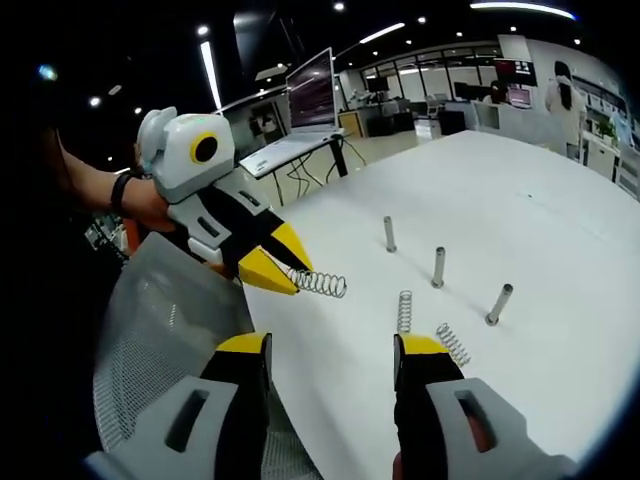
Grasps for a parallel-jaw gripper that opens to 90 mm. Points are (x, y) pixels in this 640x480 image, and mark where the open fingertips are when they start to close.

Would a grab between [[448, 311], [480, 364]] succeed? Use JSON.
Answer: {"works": false, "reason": "misses"}

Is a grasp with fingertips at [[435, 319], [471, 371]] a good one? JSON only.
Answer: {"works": true}

